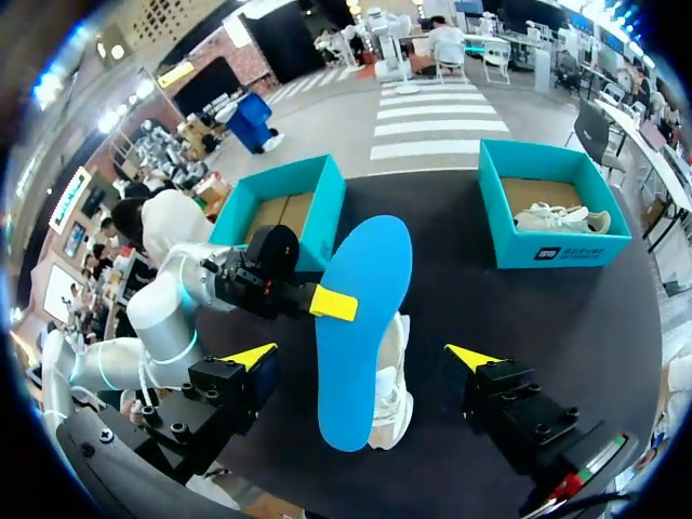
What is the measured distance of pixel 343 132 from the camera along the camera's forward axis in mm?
2320

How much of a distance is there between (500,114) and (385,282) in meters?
2.911

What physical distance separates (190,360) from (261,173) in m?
0.601

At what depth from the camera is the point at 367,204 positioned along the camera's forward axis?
2.081ft

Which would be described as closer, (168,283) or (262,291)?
(262,291)

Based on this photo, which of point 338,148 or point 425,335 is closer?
point 425,335

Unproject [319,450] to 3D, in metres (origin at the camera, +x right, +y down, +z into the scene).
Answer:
(-0.092, 0.405, 0.374)

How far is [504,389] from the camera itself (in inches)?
2.37

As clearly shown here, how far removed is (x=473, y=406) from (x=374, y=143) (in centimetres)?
235.7

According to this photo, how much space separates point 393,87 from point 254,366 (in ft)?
12.801

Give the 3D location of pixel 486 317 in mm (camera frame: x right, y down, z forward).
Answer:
(258, 106, 414)

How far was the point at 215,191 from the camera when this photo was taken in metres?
2.048

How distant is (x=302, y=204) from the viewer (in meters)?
0.706

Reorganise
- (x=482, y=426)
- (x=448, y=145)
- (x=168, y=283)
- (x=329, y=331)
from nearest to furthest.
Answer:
(x=482, y=426) → (x=329, y=331) → (x=168, y=283) → (x=448, y=145)

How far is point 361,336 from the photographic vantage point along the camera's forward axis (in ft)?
0.652

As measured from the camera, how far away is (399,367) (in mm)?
320

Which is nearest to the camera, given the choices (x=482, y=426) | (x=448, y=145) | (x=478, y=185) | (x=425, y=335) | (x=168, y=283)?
(x=482, y=426)

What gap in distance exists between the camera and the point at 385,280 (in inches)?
8.42

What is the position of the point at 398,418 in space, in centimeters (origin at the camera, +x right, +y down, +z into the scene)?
(6.3, 26.0, 32.1)

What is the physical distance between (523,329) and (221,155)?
15.838 ft

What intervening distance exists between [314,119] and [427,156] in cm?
197.2

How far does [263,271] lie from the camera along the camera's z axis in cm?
22.6

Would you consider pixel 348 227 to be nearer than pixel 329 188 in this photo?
No
